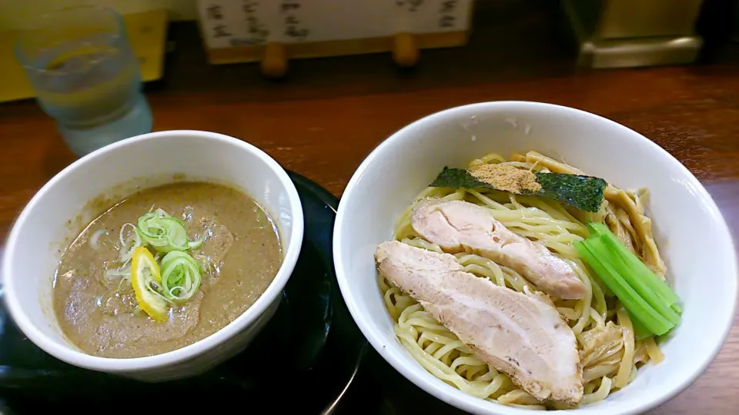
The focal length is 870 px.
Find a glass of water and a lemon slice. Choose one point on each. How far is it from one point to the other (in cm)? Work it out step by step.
Glass of water: at (86, 76), depth: about 52.4 cm
Lemon slice: at (145, 282), depth: about 38.7 cm
Gap in the image plane: about 13.3 cm
Depth gap = 52.4 - 38.7 = 13.7 cm
Straight-line distance = sqrt(gap in the image plane^2 + depth gap^2) = sqrt(13.3^2 + 13.7^2) = 19.1 cm
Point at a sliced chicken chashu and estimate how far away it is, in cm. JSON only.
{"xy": [492, 320], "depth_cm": 37.5}
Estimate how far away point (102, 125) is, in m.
0.54
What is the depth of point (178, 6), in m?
0.63
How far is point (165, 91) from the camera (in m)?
0.58
